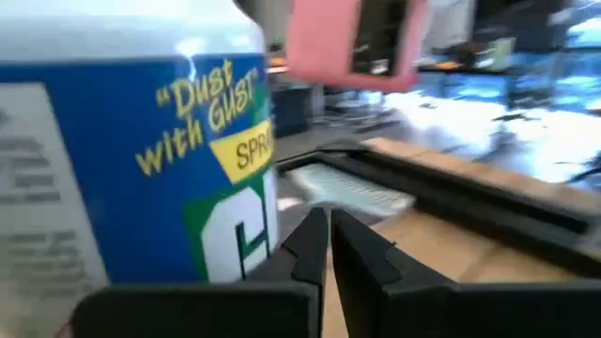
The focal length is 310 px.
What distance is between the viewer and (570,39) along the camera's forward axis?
111.82 inches

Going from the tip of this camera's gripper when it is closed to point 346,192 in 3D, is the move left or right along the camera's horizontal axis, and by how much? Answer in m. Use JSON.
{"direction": "right", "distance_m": 0.038}

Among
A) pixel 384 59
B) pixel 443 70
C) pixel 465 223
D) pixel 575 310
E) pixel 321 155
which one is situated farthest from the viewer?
pixel 443 70

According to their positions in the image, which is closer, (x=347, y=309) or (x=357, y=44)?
(x=347, y=309)

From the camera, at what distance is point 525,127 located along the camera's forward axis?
10.530 ft

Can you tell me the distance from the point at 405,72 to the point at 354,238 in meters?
0.114

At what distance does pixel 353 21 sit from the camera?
0.160 metres

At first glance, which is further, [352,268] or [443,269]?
[443,269]

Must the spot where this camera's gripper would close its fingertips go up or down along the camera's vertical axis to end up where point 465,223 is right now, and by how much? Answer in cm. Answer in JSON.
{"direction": "down", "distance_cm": 2.9}

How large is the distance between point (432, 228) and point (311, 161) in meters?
0.188

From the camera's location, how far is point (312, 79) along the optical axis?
0.572ft

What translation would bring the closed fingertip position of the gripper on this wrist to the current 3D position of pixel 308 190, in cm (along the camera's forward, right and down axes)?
(23.4, -0.4, 0.2)

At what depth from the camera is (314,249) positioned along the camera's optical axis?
2.88 inches

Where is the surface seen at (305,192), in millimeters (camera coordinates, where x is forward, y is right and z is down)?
(336, 3, 23)

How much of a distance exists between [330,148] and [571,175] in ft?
8.623

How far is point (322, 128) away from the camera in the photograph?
12.511ft

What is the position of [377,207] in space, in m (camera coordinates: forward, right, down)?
(0.303, 0.074, 0.035)

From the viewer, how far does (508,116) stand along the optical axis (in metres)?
3.230

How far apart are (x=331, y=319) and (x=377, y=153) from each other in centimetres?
27.0

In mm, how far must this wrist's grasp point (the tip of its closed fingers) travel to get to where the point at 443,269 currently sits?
160

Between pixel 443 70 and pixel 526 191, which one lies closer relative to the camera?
pixel 526 191

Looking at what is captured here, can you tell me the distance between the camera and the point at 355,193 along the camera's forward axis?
0.331 m

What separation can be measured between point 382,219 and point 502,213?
0.108 m

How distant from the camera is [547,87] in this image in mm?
3041

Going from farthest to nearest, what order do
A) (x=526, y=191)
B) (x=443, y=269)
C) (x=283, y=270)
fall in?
(x=526, y=191)
(x=443, y=269)
(x=283, y=270)

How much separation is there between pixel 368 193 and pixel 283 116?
3.402 metres

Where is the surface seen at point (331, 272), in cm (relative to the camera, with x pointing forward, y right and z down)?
(22.7, 2.2, 7.5)
